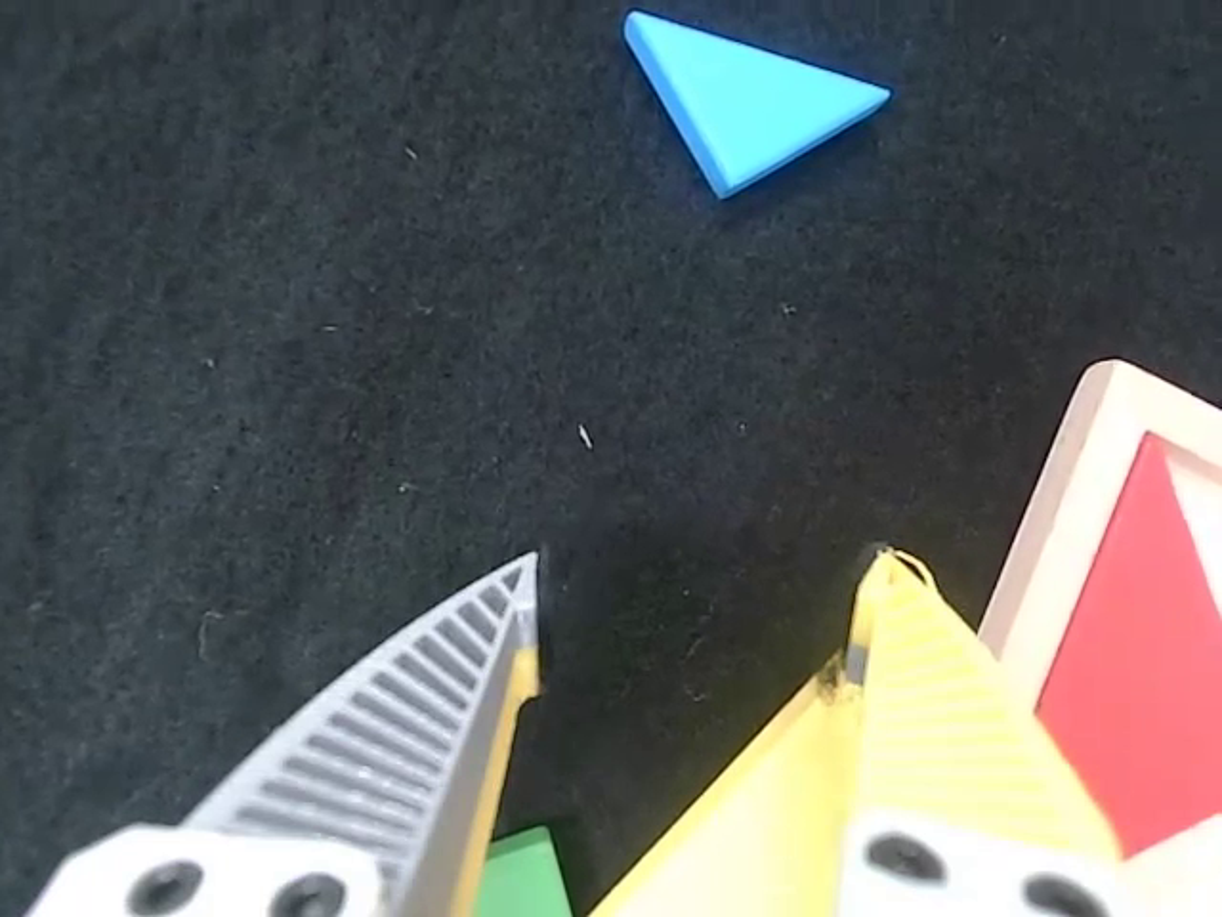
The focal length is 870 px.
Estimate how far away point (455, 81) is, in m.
0.149
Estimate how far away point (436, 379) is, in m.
0.146
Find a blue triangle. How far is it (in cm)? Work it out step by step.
Position in the image: (757, 107)
Edges: (714, 194), (759, 50)
Span in pixels = √((759 − 714)² + (194 − 50)²) = 151 px
Physical span ≈ 2.5 cm
Distance from the camera = focal length × physical span ÷ span in pixels = 870 × 2.5 ÷ 151 = 14.4 cm
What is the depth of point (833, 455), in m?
0.154
